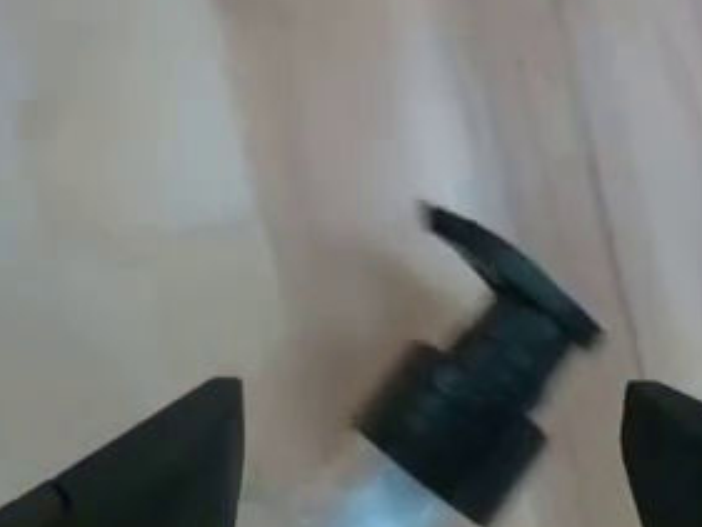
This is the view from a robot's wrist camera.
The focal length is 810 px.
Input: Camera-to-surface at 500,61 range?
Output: 0.194 m
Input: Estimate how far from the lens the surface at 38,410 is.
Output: 0.178 m
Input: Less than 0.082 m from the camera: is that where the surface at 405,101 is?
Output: No
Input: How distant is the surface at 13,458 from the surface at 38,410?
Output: 0.012 m
